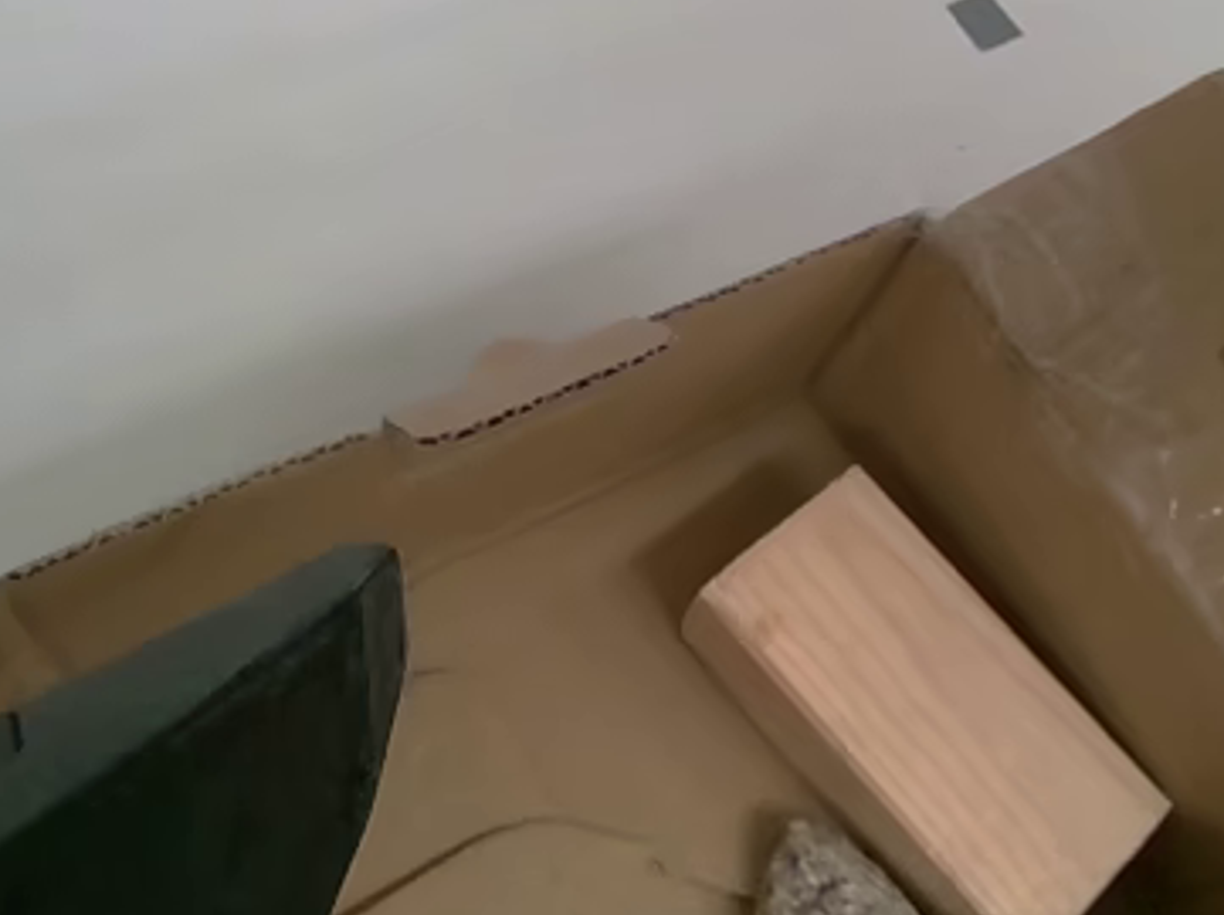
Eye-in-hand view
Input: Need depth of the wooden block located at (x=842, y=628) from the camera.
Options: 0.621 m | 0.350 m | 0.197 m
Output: 0.350 m
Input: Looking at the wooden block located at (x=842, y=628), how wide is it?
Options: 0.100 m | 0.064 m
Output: 0.064 m
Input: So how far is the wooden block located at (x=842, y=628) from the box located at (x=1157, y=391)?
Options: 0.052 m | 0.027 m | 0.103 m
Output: 0.103 m
